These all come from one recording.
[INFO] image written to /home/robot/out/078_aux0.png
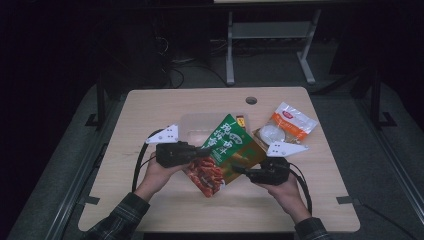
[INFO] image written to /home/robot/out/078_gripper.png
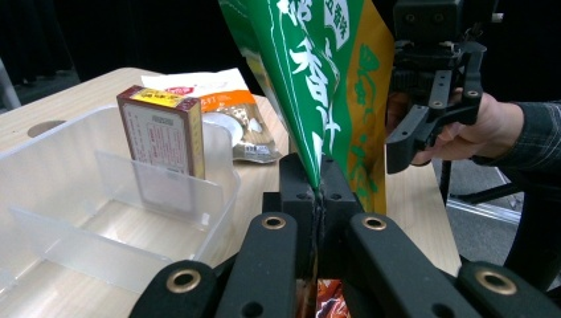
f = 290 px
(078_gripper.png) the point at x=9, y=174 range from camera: 198 mm
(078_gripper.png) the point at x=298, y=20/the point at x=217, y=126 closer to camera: the point at x=298, y=20
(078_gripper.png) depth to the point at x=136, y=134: 230 mm
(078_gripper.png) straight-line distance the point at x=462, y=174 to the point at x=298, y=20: 1868 mm
